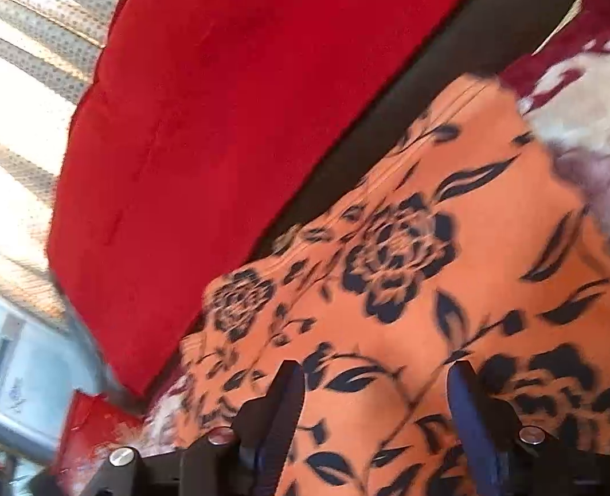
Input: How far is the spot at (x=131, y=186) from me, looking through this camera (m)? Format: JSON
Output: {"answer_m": 0.59}
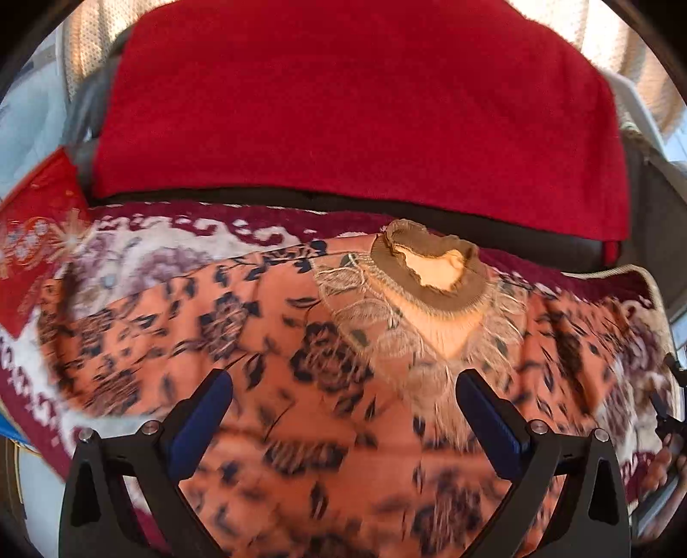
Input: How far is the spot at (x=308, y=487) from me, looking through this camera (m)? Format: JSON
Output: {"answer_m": 0.16}
